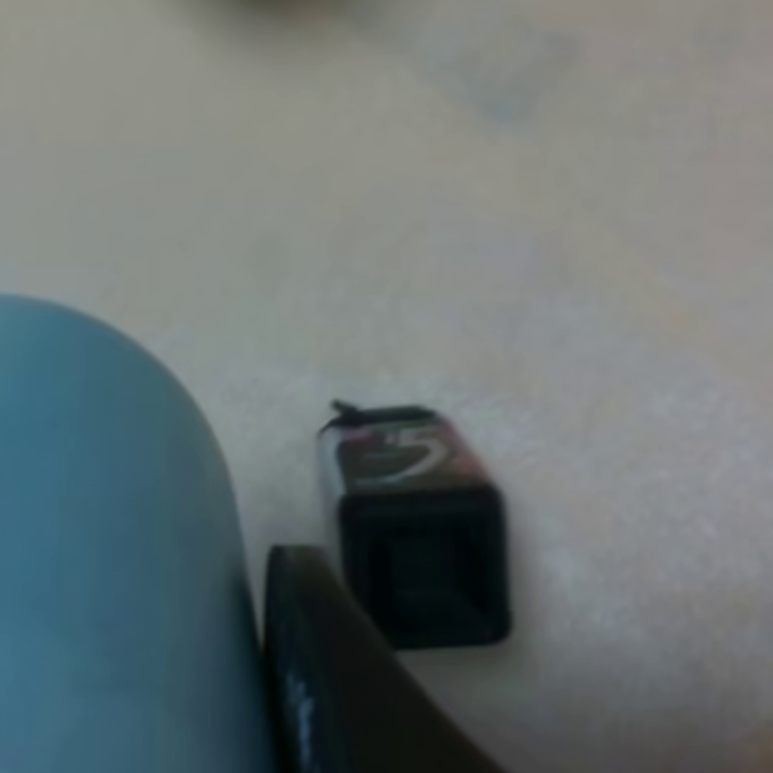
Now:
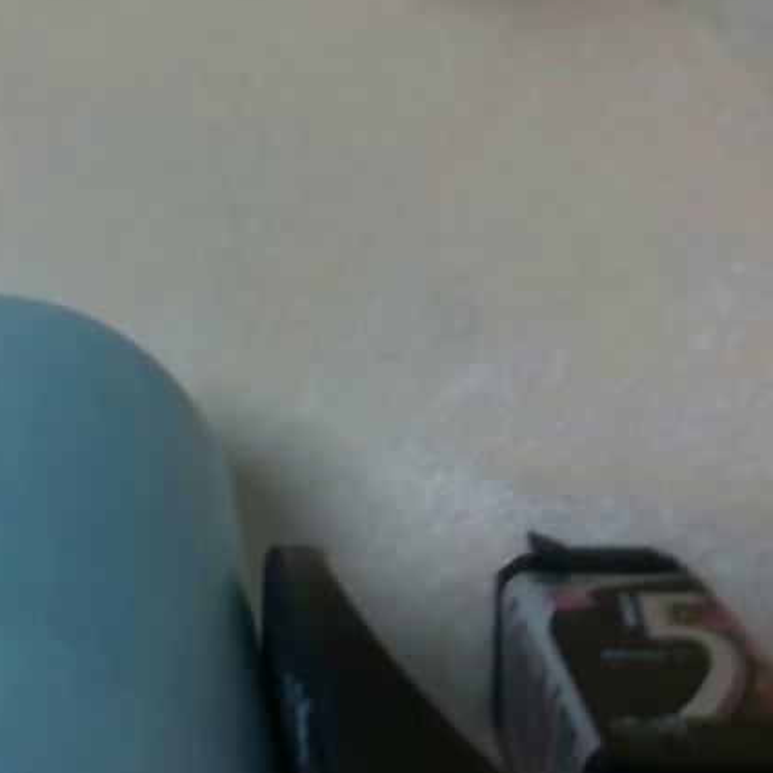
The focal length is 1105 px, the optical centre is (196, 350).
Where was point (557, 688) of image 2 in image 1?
[333, 475]
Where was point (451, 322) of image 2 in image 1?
[270, 263]
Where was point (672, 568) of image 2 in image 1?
[429, 416]
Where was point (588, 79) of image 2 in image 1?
[340, 97]
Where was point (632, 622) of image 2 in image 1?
[390, 441]
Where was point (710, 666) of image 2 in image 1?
[427, 454]
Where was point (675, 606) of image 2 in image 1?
[421, 433]
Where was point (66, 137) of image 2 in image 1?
[5, 158]
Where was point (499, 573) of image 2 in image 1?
[319, 432]
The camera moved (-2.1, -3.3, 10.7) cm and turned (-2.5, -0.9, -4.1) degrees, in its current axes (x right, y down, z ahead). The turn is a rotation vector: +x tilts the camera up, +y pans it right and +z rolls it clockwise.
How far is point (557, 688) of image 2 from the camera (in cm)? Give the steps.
In image 1: (333, 475)
Lens distortion: small
With the camera's turn undone = (333, 475) rotated by (2.5, 0.9, 4.1) degrees = (342, 437)
Parallax in y = 437 − 688 = -251 px
Pixels from centre = 437 − 350 = 87 px
Depth = (focal length × move down − pixels from centre × move ahead) ÷ parallax = (1105 × (-3.3) − 87 × 10.7) ÷ (-251) = (-3646.5 − 930.9) ÷ (-251) = -4577.4 ÷ (-251) = 18.2 cm
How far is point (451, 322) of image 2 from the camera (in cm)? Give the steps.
In image 1: (270, 263)
Lens distortion: small
With the camera's turn undone = (270, 263) rotated by (2.5, 0.9, 4.1) degrees = (296, 220)
Parallax in x = 296 − 451 = -155 px
Pixels from centre = 296 − 196 = 100 px
Depth = (focal length × move right − pixels from centre × move ahead) ÷ parallax = (1105 × (-2.1) − 100 × 10.7) ÷ (-155) = (-2320.5 − 1070) ÷ (-155) = -3390.5 ÷ (-155) = 21.9 cm
